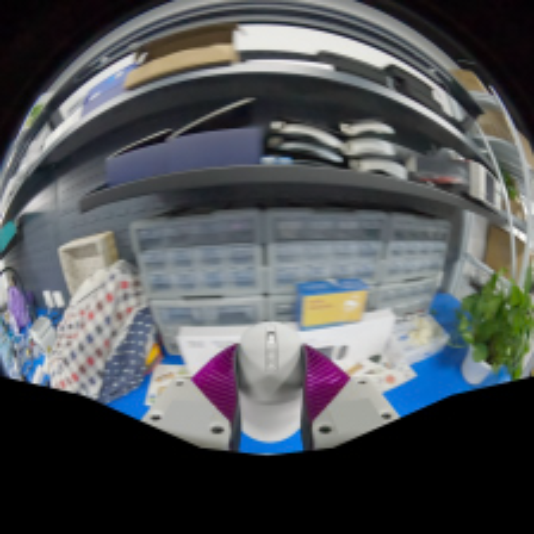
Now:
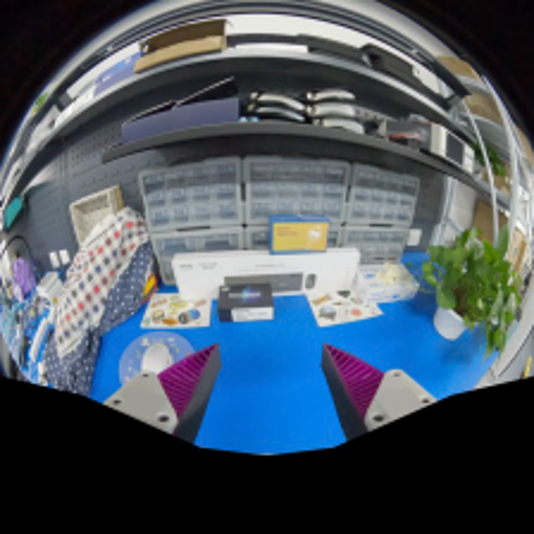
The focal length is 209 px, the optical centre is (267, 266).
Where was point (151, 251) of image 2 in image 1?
[151, 318]
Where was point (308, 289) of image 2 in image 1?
[339, 360]
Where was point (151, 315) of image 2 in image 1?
[156, 392]
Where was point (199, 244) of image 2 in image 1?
[210, 315]
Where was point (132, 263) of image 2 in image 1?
[129, 332]
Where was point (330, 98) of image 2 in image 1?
[367, 133]
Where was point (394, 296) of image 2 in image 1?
[426, 354]
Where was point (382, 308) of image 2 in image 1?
[415, 369]
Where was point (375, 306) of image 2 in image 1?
[408, 368]
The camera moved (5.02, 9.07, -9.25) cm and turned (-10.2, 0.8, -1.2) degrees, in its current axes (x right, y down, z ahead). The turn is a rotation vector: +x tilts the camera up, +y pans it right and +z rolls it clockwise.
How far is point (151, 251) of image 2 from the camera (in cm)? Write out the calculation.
Same point in image 1: (151, 318)
Lens distortion: too large to triangulate
Estimated depth ≈ 57.5 cm
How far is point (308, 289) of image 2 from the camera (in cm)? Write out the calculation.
Same point in image 1: (339, 360)
Lens distortion: too large to triangulate
Estimated depth ≈ 61.0 cm
